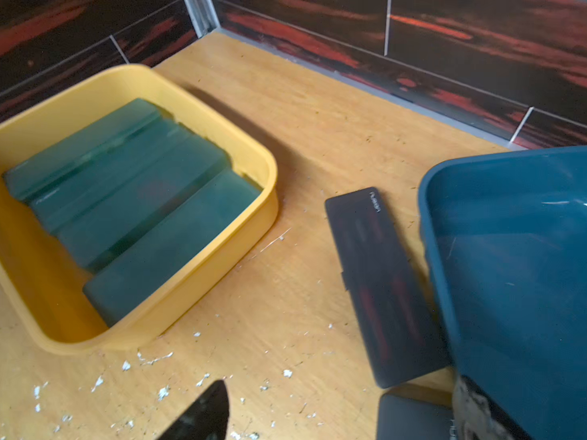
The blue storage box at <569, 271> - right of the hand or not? yep
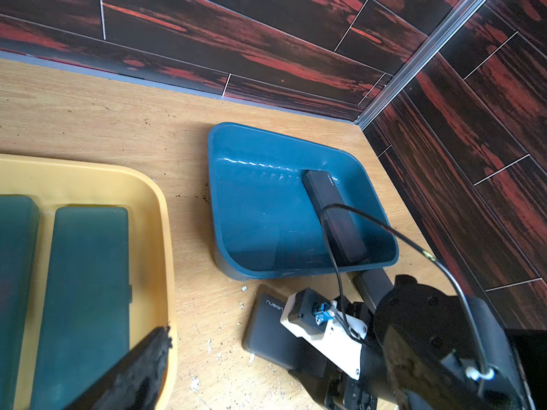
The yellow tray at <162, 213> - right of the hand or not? nope
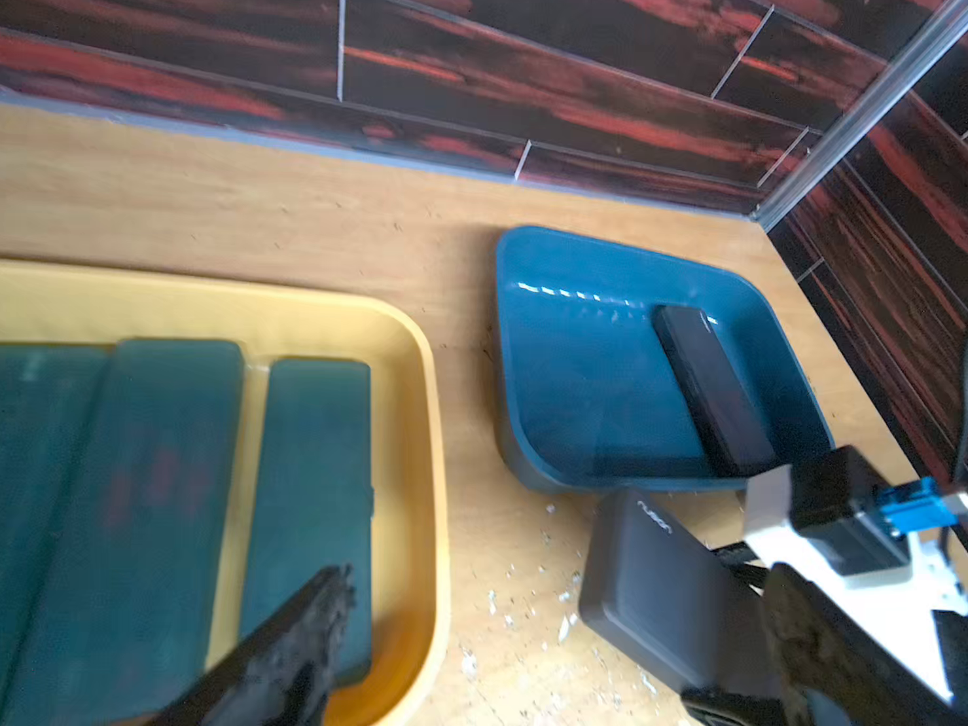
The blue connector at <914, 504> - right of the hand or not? yep
